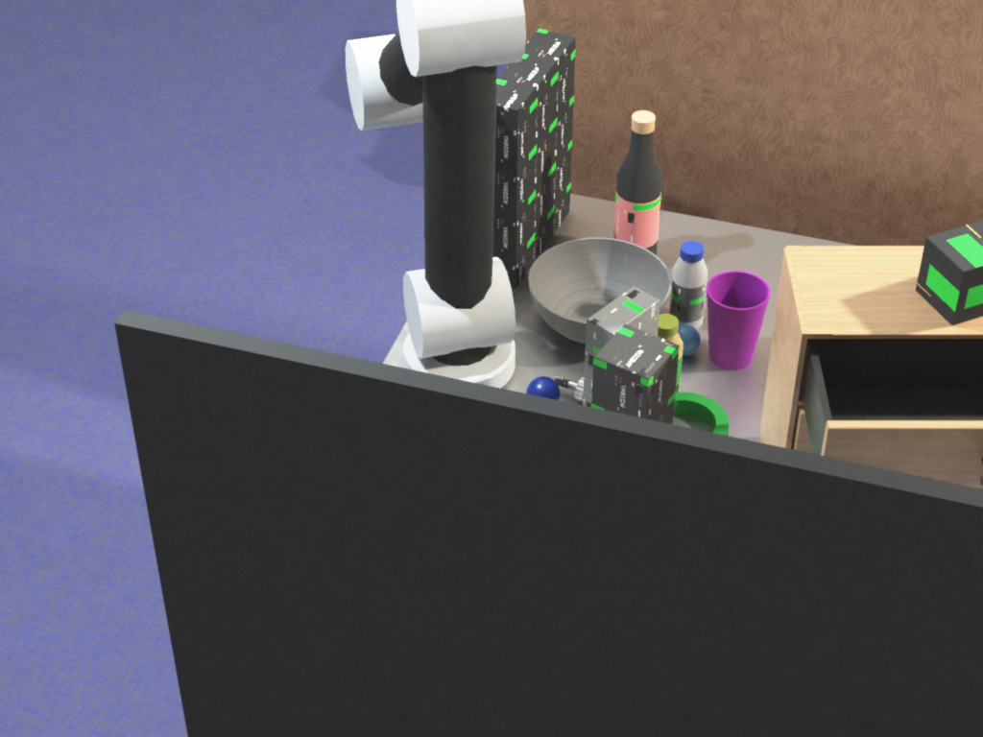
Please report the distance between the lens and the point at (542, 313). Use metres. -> ~2.27 m
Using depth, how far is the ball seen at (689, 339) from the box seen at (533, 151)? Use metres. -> ~0.32 m
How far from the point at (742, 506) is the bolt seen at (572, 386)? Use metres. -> ~0.79 m
